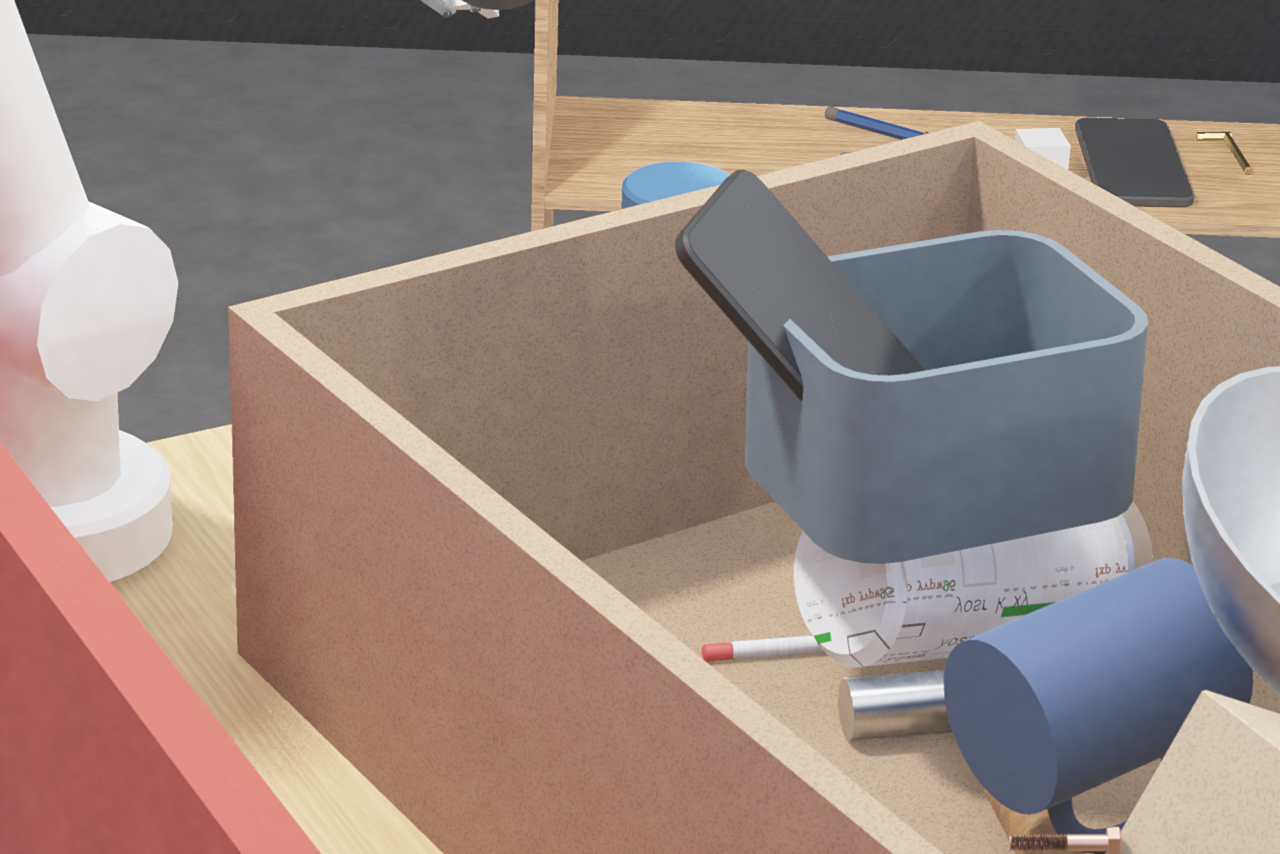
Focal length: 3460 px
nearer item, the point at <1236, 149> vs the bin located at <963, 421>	the bin located at <963, 421>
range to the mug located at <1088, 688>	131 cm
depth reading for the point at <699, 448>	161 cm
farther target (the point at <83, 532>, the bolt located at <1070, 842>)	the point at <83, 532>
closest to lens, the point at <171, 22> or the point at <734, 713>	the point at <734, 713>
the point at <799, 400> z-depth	141 cm
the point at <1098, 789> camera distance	145 cm
